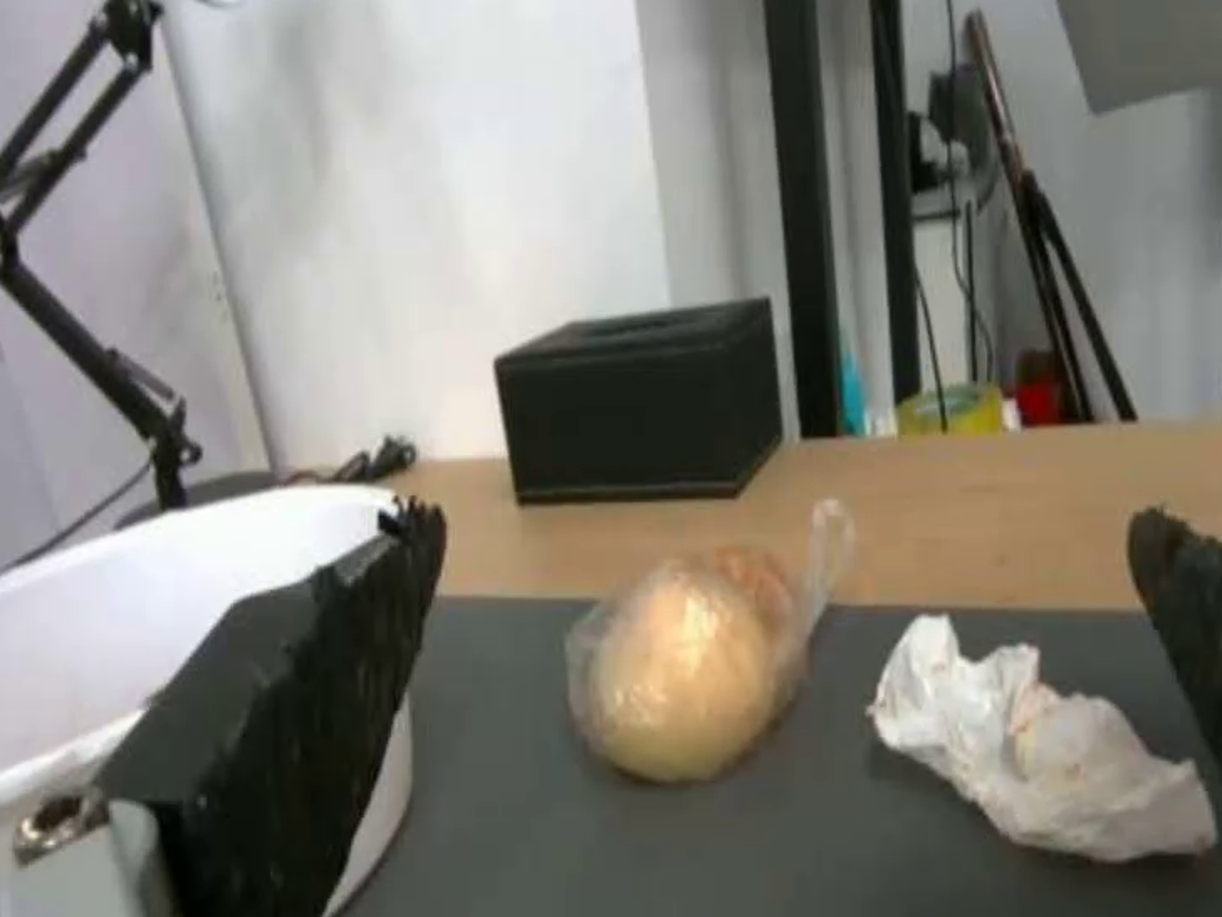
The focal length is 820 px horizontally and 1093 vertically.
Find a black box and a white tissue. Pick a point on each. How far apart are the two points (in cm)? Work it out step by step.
Black box: at (648, 403), depth ≈ 61.5 cm
White tissue: at (1058, 768), depth ≈ 27.7 cm
Gap across the image ≈ 21.4 cm
Depth gap = 61.5 - 27.7 = 33.8 cm
Total distance = sqrt(gap across the image^2 + depth gap^2) = sqrt(21.4^2 + 33.8^2) = 40.0 cm
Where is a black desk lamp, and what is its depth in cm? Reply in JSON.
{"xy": [151, 412], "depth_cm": 75.3}
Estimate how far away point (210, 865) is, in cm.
7.1
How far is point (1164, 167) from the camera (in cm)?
241.9
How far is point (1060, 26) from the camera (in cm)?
242.2
